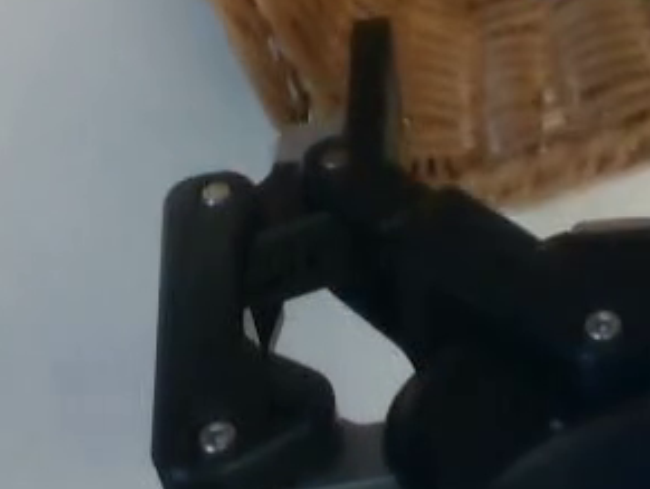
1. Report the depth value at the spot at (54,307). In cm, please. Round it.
43 centimeters.
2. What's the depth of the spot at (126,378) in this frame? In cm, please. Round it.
45 centimeters.
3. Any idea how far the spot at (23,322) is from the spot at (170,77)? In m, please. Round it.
0.11 meters.
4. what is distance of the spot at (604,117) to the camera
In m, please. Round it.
0.31 meters.
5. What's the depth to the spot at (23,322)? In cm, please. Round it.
44 centimeters.
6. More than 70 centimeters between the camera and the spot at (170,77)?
No.
